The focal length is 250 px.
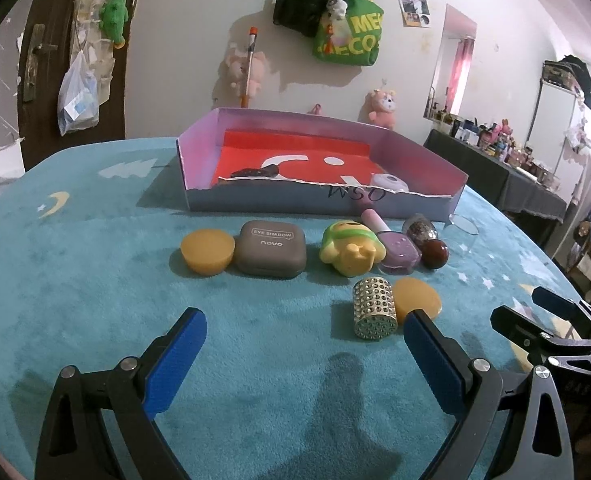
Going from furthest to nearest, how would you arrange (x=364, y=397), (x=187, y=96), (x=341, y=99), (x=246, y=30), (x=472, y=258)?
(x=341, y=99)
(x=187, y=96)
(x=246, y=30)
(x=472, y=258)
(x=364, y=397)

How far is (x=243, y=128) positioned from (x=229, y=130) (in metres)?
0.024

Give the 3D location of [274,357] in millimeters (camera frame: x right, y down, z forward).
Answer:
(-11, 60, 119)

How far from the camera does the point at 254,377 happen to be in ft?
0.353

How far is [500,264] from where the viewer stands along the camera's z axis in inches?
8.64

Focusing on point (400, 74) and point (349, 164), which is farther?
point (400, 74)

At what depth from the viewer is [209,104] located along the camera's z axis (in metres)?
1.092

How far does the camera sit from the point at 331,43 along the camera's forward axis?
86.0 cm

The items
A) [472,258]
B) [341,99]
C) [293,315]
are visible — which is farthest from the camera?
[341,99]

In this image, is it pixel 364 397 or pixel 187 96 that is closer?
pixel 364 397

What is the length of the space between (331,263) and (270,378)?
9.0cm

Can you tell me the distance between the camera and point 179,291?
0.143 m

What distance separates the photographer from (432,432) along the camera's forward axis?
8.5cm

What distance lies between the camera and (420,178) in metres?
0.338

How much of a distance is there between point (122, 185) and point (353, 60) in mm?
1163

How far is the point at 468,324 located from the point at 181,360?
0.186 metres

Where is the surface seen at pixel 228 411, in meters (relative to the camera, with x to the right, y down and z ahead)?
(-0.031, 0.077, 0.091)

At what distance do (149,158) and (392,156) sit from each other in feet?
1.334

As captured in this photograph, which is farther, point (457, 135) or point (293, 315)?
point (457, 135)

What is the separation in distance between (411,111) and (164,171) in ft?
4.839

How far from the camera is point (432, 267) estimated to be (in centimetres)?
19.2

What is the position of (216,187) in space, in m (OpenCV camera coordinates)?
(-0.065, -0.043, 0.195)

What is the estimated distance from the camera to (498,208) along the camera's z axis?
89.0cm
